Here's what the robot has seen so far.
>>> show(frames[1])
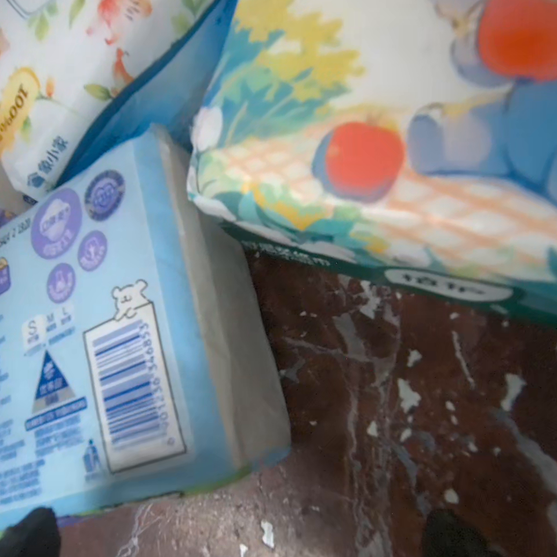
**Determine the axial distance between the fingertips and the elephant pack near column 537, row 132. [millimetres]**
12mm along the approach axis.

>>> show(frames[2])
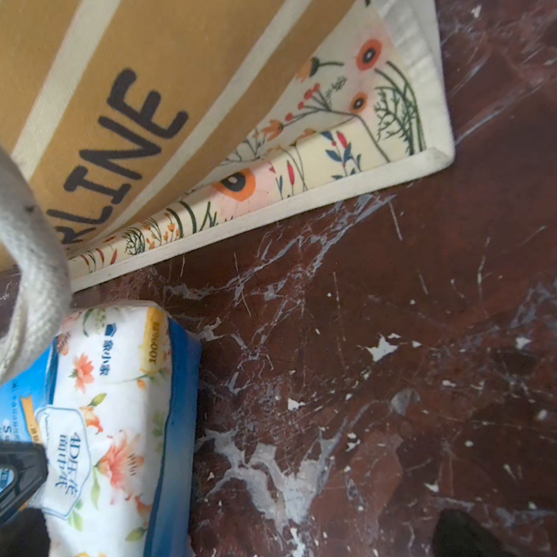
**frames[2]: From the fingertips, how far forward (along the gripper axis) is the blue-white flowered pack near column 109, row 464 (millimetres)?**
About 57mm, forward only.

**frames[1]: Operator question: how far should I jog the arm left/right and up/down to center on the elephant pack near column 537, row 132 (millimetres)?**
Just 52mm right and 82mm up.

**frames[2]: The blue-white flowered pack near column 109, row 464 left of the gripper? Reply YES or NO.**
YES

